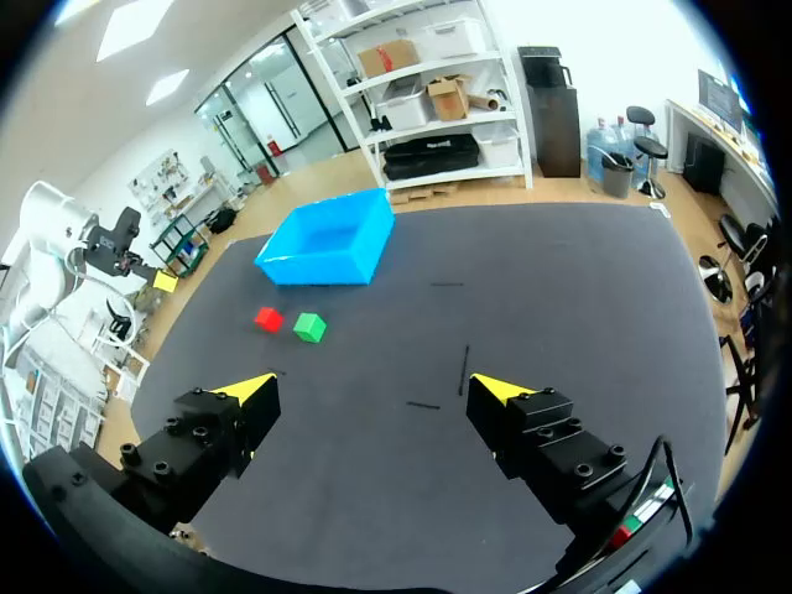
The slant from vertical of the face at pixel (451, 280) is 90 degrees.
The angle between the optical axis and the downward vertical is 43 degrees.
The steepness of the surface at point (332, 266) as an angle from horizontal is 88 degrees.
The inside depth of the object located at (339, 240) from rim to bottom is 2.8 inches.
